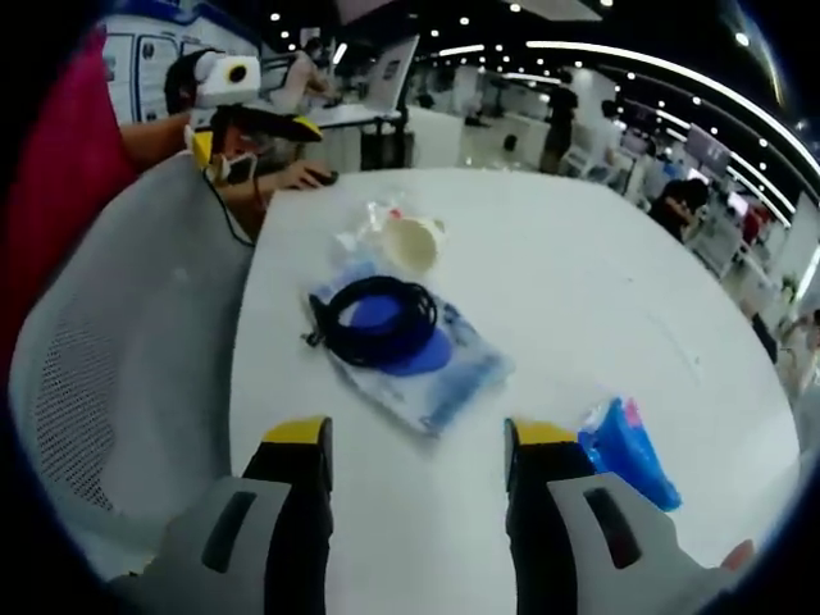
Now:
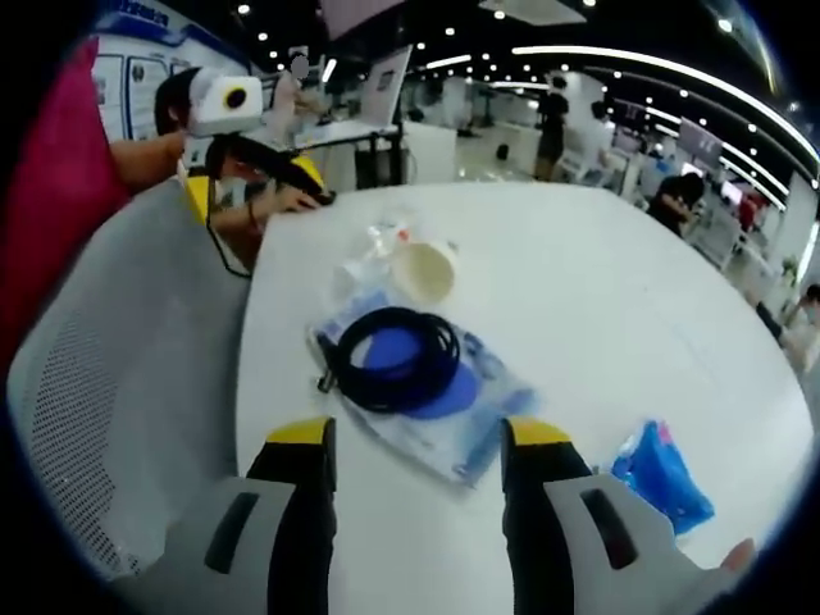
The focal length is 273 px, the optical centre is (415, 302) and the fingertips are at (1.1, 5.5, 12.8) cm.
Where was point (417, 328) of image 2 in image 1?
[400, 297]
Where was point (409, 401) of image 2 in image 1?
[387, 358]
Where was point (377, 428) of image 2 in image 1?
[356, 380]
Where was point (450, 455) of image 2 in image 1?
[418, 407]
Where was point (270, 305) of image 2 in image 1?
[271, 272]
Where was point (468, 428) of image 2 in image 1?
[437, 386]
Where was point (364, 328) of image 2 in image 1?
[353, 294]
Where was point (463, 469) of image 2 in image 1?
[429, 421]
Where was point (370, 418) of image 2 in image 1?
[352, 371]
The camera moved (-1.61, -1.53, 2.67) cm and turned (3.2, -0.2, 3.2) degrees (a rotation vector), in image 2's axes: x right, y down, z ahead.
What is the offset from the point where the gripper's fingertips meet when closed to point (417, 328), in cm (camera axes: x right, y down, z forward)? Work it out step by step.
In image 1: (400, 297)
Lens distortion: small
Corrected for the turn = (400, 297) rotated by (-3.2, 0.2, -3.2) degrees = (401, 313)
Disparity in x = 401 − 417 = -16 px
Pixels from centre = 401 − 415 = -14 px
Depth = (focal length × move right − pixels from centre × move ahead) ÷ disparity = (273 × (-1.61) − (-14) × 2.67) ÷ (-16) = (-439.53 − (-37.38)) ÷ (-16) = -402.15 ÷ (-16) = 25.1 cm
Right of the camera = (x − centre x) × depth ÷ focal length = (417 − 415) × 25.1 ÷ 273 = 0.2 cm
Down from the camera = (y − centre y) × depth ÷ focal length = (328 − 302) × 25.1 ÷ 273 = 2.4 cm
Offset = (right, down, depth) − fingertips = (0.2, 2.4, 25.1) − (1.1, 5.5, 12.8) = (-0.9, -3.1, 12.3) cm
Between the fingers? no
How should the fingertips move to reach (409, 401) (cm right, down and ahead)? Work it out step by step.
In image 1: (387, 358)
Lens distortion: too large to triangulate
Depth ≈ 19.8 cm
Right of the camera ≈ -0.5 cm
Down from the camera ≈ 7.6 cm
Offset = (right, down, depth) − fingertips = (-0.5, 7.6, 19.8) − (1.1, 5.5, 12.8) = (-1.6, 2.1, 7.0) cm
Between the fingers? no
